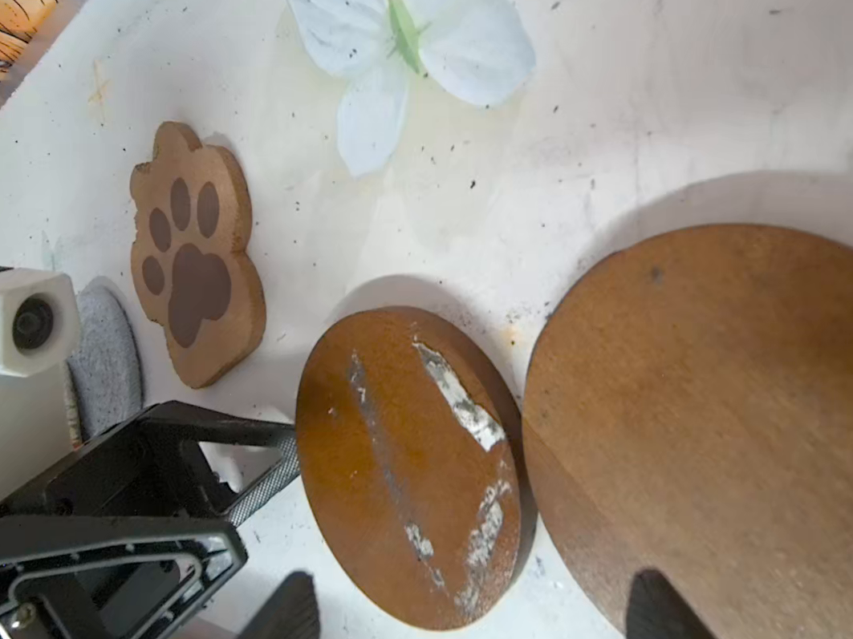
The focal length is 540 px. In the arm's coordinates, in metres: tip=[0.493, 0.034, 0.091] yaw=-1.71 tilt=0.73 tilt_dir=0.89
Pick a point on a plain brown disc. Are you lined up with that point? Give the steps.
Plain brown disc: pixel (778, 434)
Going straight down, the gripper lands at: (608, 472)
Offset right in the picture ~ 0.039 m
Offset up in the picture ~ 0.019 m
Picture right, in the arm's axes = (cos(yaw), sin(yaw)) = (cos(-1.71), sin(-1.71)) = (-0.139, -0.990)
Picture up, in the arm's axes = (-sin(yaw), cos(yaw)) = (0.990, -0.139)
Move = offset right * picture right + offset up * picture up = 0.039 * (-0.139, -0.990) + 0.019 * (0.990, -0.139) = (0.013, -0.041) m
Goal = tip + move = (0.493, 0.034) + (0.013, -0.041) = (0.506, -0.007) m
Distance to move = sqrt(0.013**2 + (-0.041)**2) = 0.043 m
Lined up (within 0.02 m)? 0.043 >= 0.02, so no
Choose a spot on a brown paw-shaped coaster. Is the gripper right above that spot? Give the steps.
Brown paw-shaped coaster: pixel (195, 273)
Going straight down, the gripper lands at: (608, 472)
Offset right in the picture ~ -0.221 m
Offset up in the picture ~ 0.040 m
Picture right, in the arm's axes = (cos(yaw), sin(yaw)) = (cos(-1.71), sin(-1.71)) = (-0.139, -0.990)
Picture up, in the arm's axes = (-sin(yaw), cos(yaw)) = (0.990, -0.139)
Move = offset right * picture right + offset up * picture up = -0.221 * (-0.139, -0.990) + 0.040 * (0.990, -0.139) = (0.070, 0.213) m
Goal = tip + move = (0.493, 0.034) + (0.070, 0.213) = (0.563, 0.247) m
Distance to move = sqrt(0.070**2 + 0.213**2) = 0.224 m
Lined up (within 0.02 m)? 0.224 >= 0.02, so no
